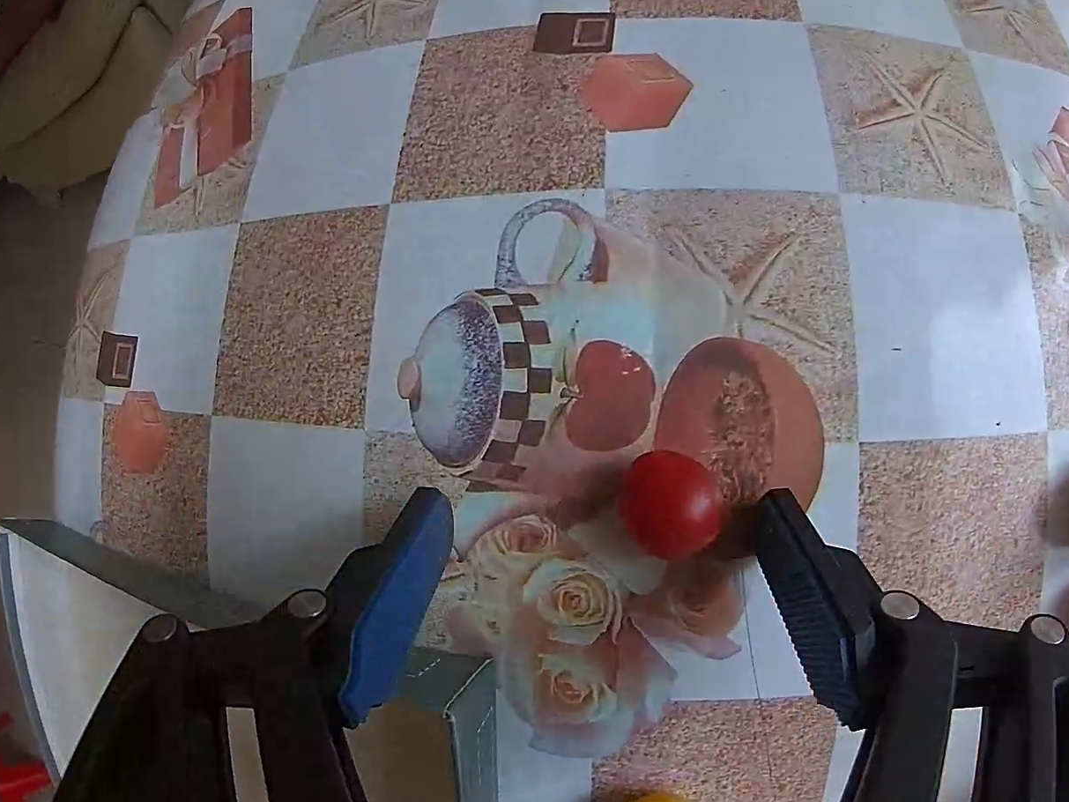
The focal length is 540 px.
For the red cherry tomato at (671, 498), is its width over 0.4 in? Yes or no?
Yes
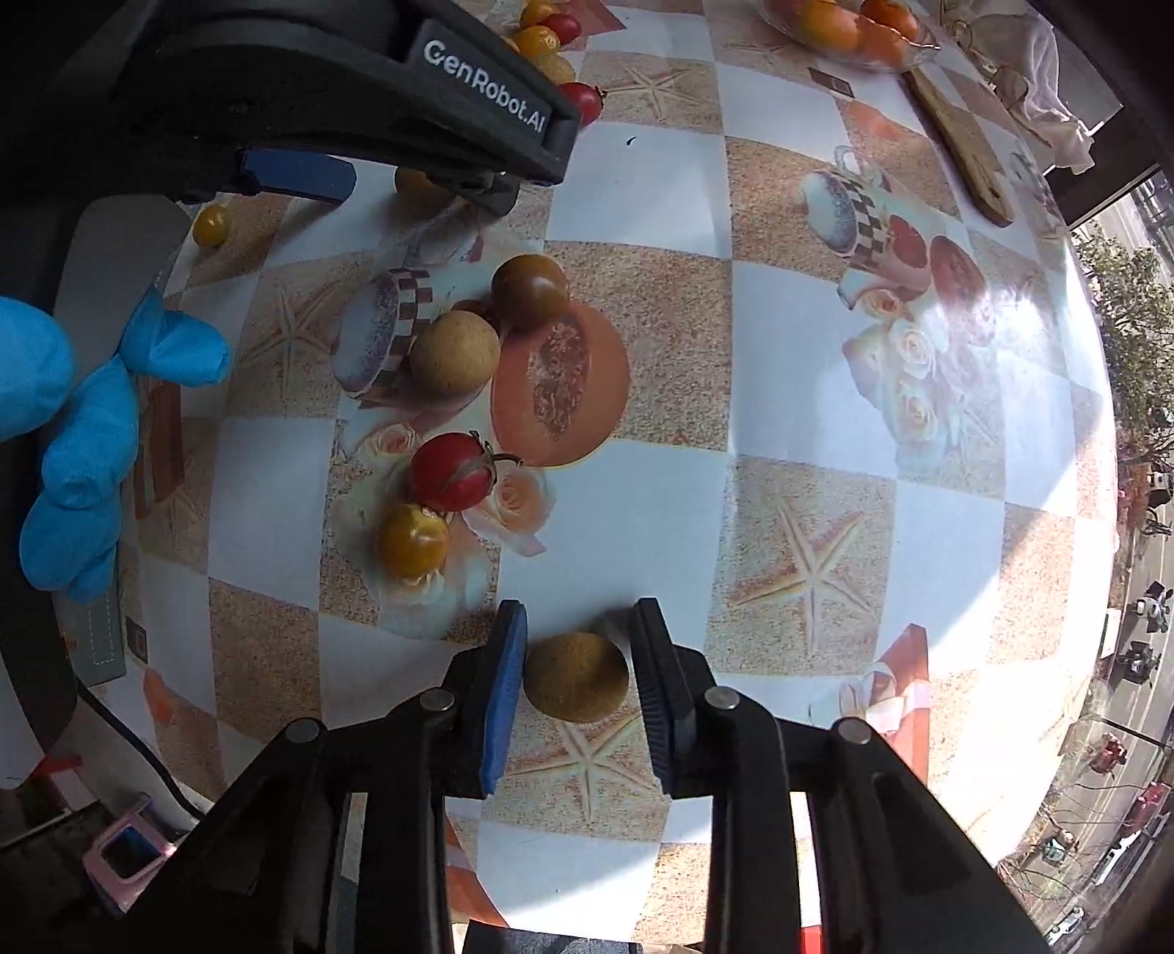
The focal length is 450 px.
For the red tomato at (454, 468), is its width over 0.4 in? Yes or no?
Yes
